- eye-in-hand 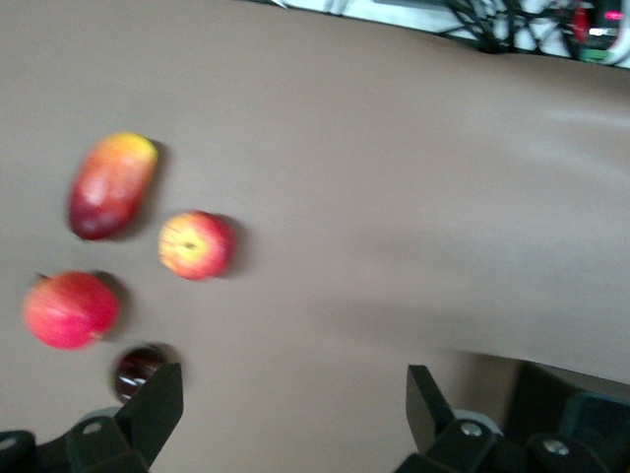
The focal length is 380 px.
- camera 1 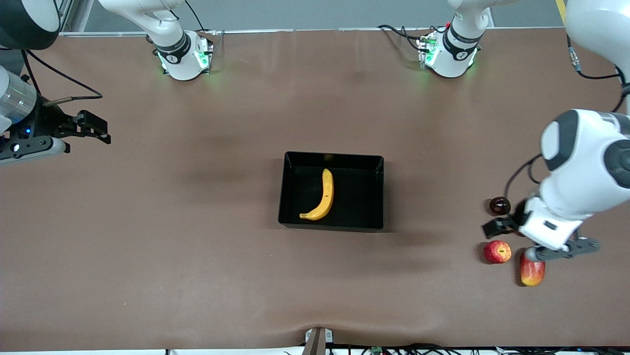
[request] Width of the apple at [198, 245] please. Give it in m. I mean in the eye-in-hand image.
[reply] approximately 0.070 m
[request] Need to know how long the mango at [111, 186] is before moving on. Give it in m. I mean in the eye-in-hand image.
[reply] approximately 0.119 m
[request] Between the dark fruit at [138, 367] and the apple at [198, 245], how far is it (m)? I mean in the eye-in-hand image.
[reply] approximately 0.143 m
